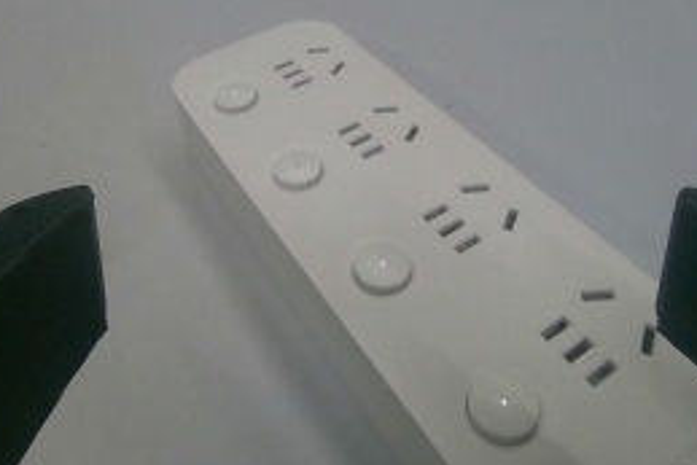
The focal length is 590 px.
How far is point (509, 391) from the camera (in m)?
0.118
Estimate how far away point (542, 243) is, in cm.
14.5
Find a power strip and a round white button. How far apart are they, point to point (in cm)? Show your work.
Power strip: pixel (474, 310), depth ~ 13.4 cm
Round white button: pixel (383, 267), depth ~ 14.3 cm
Offset across the image ~ 2.2 cm
Depth offset = 14.3 - 13.4 = 0.9 cm
Straight-line distance = sqrt(offset across the image**2 + depth offset**2) = sqrt(2.2**2 + 0.9**2) = 2.4 cm
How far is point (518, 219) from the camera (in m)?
0.151
